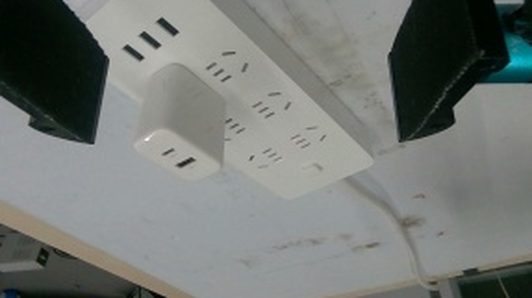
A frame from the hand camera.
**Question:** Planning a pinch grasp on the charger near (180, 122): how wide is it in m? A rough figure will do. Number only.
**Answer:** 0.05

